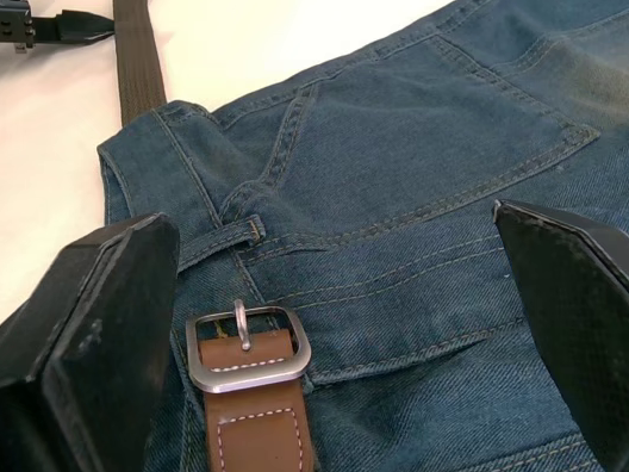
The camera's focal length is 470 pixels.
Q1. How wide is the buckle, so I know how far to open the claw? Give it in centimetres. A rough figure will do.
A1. Approximately 4 cm

